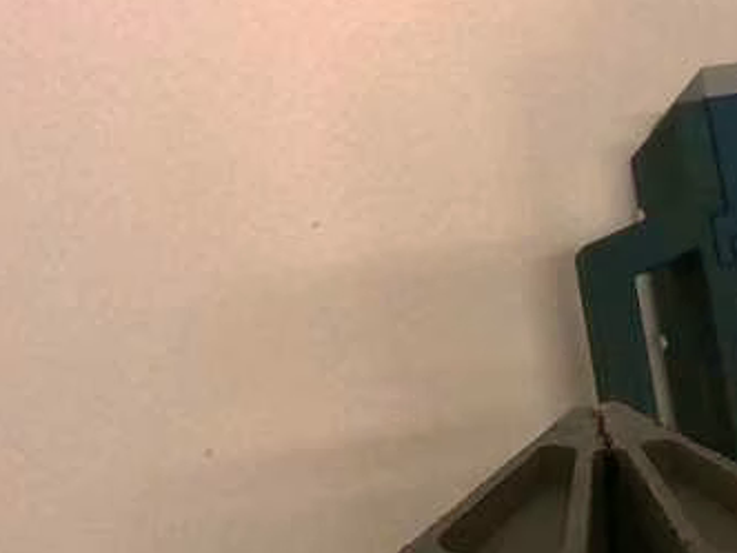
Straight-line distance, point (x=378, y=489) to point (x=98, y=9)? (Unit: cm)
approx. 21.5 cm

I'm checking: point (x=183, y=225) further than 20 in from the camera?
no

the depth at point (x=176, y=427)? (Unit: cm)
approx. 37.6 cm

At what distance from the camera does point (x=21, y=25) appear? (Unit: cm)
approx. 39.8 cm

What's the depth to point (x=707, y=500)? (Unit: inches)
approx. 3.9 in

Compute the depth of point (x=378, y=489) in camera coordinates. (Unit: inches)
approx. 14.5 in

